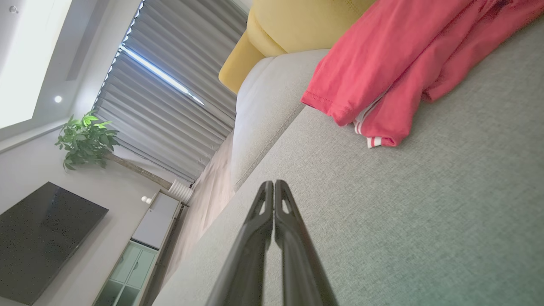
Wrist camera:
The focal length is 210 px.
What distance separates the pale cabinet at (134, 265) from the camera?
The depth is 1.93m.
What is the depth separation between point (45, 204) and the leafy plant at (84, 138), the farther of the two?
By about 0.62m.
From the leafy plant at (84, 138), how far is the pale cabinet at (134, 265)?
approx 1.86m
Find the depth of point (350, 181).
Estimated at 0.20m.
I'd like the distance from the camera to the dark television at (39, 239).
Maybe 1.80m.
